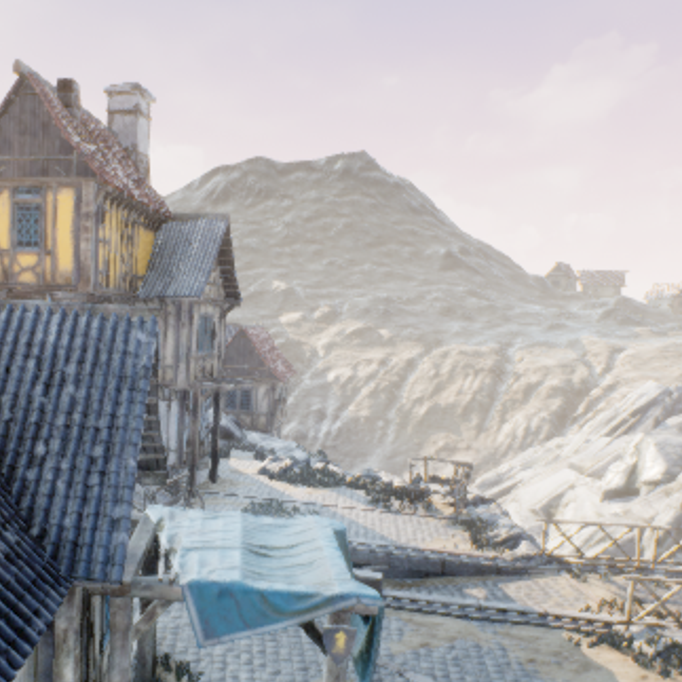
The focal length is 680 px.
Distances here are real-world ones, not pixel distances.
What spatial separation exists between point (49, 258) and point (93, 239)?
4.59 feet

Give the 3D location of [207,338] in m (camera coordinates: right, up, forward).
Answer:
(-5.03, 0.06, 24.68)

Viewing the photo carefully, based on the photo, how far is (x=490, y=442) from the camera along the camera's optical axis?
6398 centimetres

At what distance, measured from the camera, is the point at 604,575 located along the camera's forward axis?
18.8 m

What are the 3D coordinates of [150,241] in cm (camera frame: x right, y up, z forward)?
(-679, 349, 2337)

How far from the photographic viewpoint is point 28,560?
20.9 feet

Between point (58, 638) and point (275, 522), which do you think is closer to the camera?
point (58, 638)

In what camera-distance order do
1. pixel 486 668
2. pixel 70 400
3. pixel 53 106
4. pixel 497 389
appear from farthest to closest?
pixel 497 389, pixel 53 106, pixel 486 668, pixel 70 400

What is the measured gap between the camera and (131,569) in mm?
8140

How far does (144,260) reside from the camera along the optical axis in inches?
896

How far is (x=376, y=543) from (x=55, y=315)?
1343 cm

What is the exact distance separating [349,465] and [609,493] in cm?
2252

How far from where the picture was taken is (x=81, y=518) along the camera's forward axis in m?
7.24

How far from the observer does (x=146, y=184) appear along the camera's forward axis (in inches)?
950

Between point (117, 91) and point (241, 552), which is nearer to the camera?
point (241, 552)

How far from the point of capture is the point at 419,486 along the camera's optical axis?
24122 mm

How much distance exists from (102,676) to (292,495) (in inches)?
631

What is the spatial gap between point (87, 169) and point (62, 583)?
47.2 feet

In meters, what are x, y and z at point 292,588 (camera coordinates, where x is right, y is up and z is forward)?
(-0.63, -3.08, 8.22)

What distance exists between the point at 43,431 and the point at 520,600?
1373 centimetres

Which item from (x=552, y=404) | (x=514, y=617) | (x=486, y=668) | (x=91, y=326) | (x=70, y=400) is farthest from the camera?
(x=552, y=404)

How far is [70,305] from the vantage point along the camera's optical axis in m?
9.02
